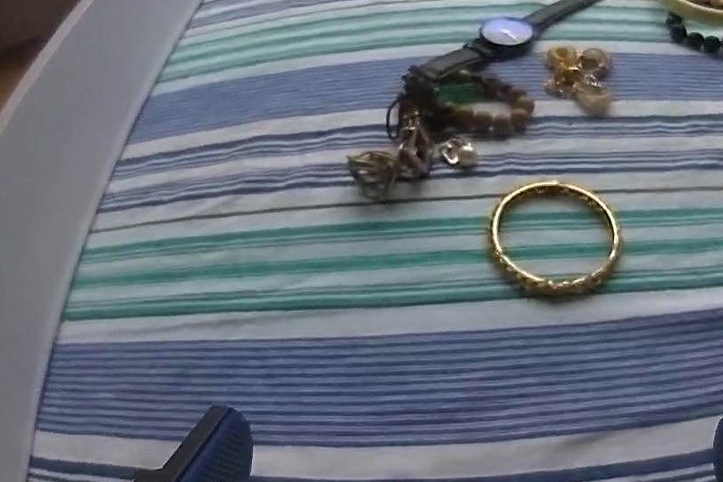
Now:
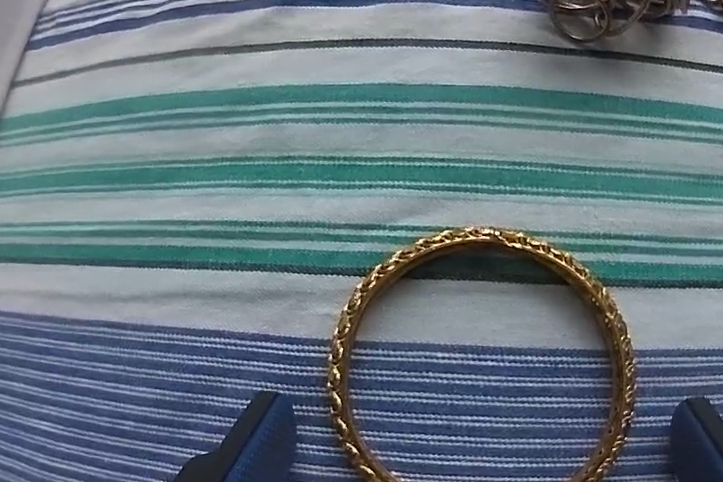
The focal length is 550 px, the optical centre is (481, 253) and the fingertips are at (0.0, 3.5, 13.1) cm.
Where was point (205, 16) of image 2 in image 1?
[197, 200]
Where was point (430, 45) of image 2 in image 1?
[304, 208]
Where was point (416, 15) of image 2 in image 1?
[298, 195]
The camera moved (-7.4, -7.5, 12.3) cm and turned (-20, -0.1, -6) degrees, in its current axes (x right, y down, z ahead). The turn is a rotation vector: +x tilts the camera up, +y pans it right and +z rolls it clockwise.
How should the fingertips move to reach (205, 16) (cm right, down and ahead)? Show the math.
In image 1: (197, 200)
Lens distortion: too large to triangulate
Depth ≈ 13.7 cm
Right of the camera ≈ -8.1 cm
Down from the camera ≈ -7.0 cm
Offset = (right, down, depth) - fingertips = (-8.1, -7.0, 13.7) - (0.0, 3.5, 13.1) = (-8.1, -10.5, 0.6) cm
Between the fingers? no
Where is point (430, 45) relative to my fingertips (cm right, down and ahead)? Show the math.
In image 1: (304, 208)
Lens distortion: too large to triangulate
Depth ≈ 13.7 cm
Right of the camera ≈ -1.3 cm
Down from the camera ≈ -5.5 cm
Offset = (right, down, depth) - fingertips = (-1.3, -5.5, 13.7) - (0.0, 3.5, 13.1) = (-1.3, -9.0, 0.6) cm
Between the fingers? no
